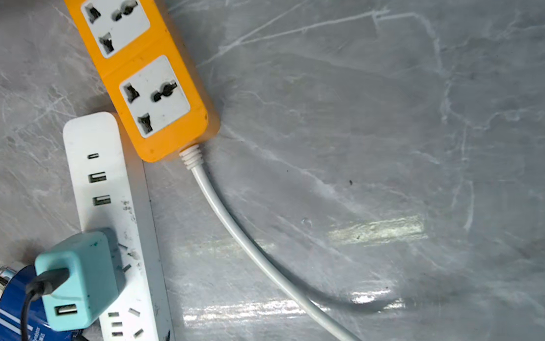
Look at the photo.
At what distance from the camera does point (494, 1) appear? Close to 0.207 metres.
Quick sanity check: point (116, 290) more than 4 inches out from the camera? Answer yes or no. yes
